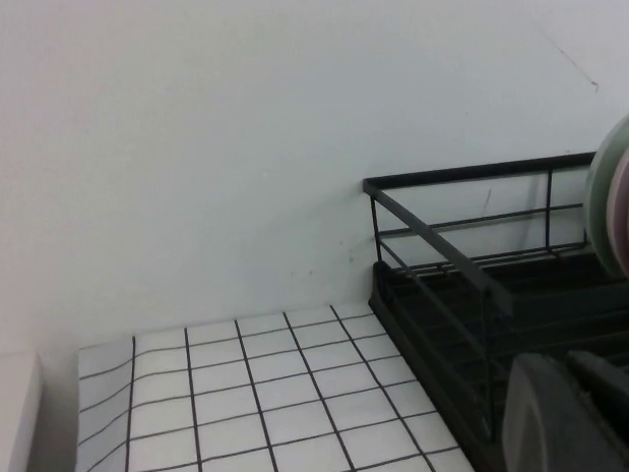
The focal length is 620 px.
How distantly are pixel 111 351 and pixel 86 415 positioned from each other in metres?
0.106

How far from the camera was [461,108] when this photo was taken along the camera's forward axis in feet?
2.056

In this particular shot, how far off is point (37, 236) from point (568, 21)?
21.87 inches

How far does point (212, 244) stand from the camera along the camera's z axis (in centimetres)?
62.7

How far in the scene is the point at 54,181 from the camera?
0.572 m

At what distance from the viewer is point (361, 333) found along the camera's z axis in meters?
0.617

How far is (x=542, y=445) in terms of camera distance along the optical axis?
0.292 feet

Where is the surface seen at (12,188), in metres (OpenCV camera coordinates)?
(-0.273, -0.043, 0.567)

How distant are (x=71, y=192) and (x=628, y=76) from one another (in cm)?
57.3

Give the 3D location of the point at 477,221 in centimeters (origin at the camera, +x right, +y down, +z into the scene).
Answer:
(17.9, -1.6, 67.9)

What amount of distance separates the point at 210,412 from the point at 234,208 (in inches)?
7.97

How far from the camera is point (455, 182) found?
65.6cm

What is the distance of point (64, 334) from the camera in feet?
2.069

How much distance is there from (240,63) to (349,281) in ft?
0.840

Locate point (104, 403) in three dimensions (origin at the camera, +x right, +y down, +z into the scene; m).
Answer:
(-0.182, 0.145, 0.540)

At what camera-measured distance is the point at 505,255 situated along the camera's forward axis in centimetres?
70.1

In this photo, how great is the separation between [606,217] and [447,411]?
225mm

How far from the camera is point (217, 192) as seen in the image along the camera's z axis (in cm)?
60.8
